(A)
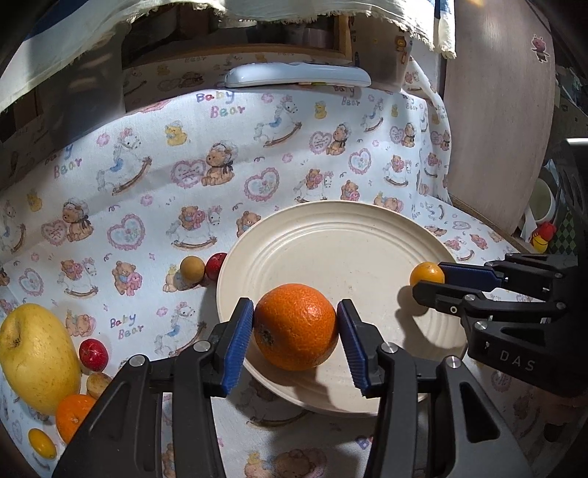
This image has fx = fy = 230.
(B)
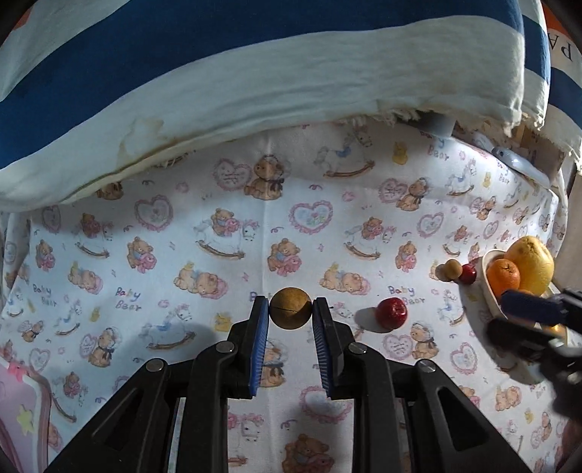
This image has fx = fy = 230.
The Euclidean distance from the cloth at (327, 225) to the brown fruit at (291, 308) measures 10 cm.
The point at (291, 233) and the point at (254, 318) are 11 cm apart.
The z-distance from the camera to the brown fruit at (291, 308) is 12 cm.
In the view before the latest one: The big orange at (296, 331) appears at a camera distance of 10 cm.
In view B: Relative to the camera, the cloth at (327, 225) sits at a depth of 20 cm.
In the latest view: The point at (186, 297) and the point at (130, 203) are 9 cm apart.
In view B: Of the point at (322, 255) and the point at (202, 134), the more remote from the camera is the point at (322, 255).
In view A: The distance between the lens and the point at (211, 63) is 20 cm.
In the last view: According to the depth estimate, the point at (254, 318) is 10 cm from the camera.
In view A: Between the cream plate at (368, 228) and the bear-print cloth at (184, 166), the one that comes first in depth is the bear-print cloth.
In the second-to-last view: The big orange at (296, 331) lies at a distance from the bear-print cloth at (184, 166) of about 14 cm.
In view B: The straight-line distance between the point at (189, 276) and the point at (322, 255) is 12 cm.
